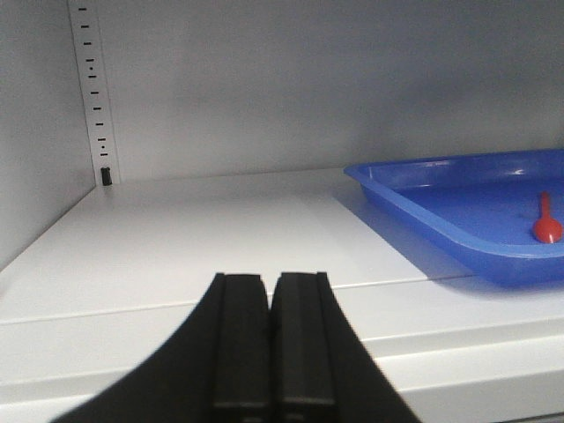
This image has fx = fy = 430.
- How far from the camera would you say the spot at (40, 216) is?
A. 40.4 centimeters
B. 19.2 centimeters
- A. 40.4 centimeters
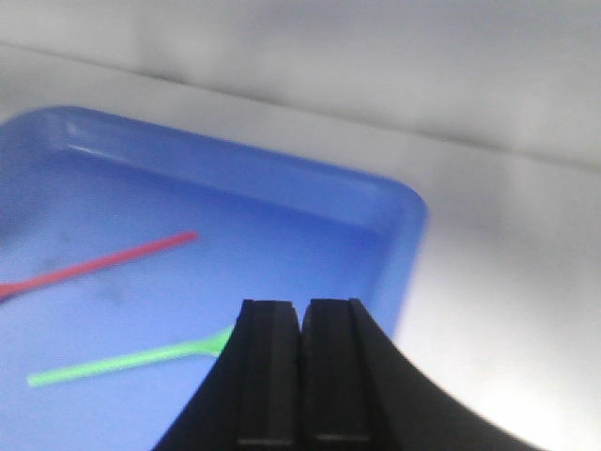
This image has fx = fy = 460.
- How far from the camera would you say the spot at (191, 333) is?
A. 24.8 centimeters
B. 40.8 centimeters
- A. 24.8 centimeters
